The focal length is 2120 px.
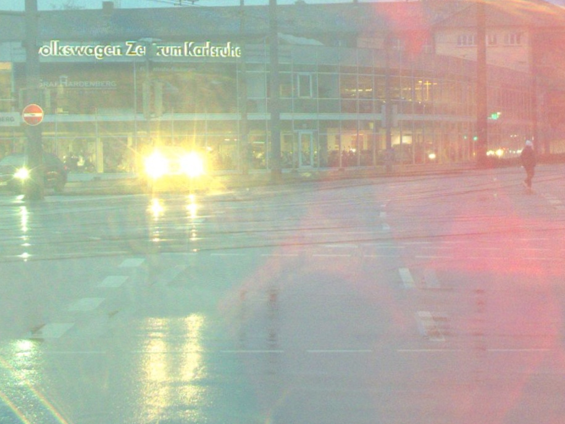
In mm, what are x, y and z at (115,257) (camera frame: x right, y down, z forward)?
(-4804, 1288, 60567)

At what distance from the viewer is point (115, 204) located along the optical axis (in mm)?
60609

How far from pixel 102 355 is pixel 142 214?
4.13 meters

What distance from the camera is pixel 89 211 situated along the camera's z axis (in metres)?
60.5

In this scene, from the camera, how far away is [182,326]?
199ft

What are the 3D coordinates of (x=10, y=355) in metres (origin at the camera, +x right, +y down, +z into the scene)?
(-7.78, 4.08, 60.28)

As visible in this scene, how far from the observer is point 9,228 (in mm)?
60249

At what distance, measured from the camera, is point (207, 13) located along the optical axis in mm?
60452

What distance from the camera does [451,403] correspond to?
13.3 m

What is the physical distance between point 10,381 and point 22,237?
13.5 feet

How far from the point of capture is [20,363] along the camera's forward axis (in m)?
60.3

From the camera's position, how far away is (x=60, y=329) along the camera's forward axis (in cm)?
6040

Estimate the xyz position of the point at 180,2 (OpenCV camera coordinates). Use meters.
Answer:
(-2.90, -5.94, 60.40)

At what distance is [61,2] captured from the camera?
6016 cm
